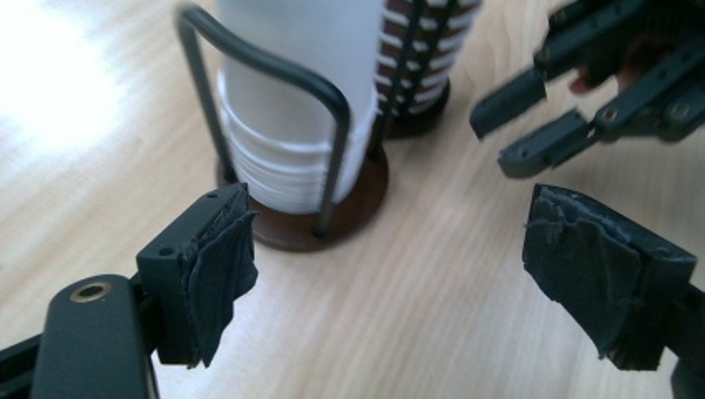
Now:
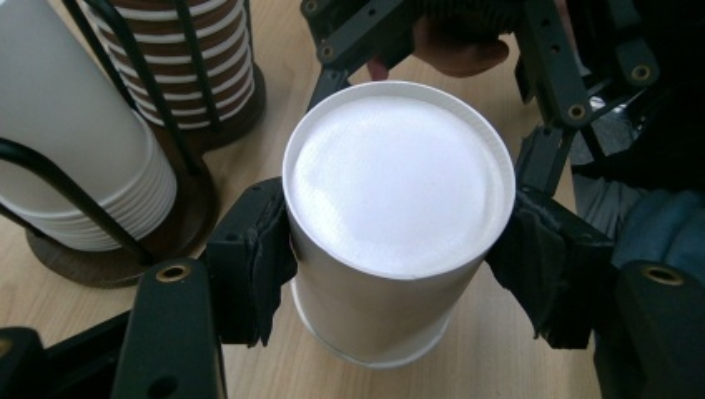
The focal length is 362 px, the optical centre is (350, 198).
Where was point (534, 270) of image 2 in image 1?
on the gripper
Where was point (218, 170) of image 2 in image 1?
[391, 162]
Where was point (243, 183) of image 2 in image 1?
[413, 182]
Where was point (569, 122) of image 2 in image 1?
moved
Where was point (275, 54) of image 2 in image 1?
[458, 61]
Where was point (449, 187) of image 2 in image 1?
out of view
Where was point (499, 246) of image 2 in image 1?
on the gripper
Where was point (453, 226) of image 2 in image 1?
out of view
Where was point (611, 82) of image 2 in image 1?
moved
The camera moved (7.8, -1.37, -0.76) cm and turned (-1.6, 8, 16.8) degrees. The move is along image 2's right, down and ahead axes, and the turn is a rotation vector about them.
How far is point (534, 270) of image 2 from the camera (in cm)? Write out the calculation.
Same point in image 1: it moves with the camera, so can't triangulate
Depth by eye ≈ 8.2 cm
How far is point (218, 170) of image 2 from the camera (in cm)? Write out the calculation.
Same point in image 1: (391, 162)
Lens distortion: small
Corrected for the turn = (391, 162) rotated by (1.6, -8, -16.8) degrees = (327, 149)
Disparity in x = 327 − 218 = 109 px
Pixels from centre = 327 − 350 = -23 px
Depth = (focal length × move right − pixels from centre × move ahead) / disparity = (362 × 7.8 − (-23) × (-0.76)) / 109 = (2823.6 − 17.48) / 109 = 2806.12 / 109 = 25.7 cm
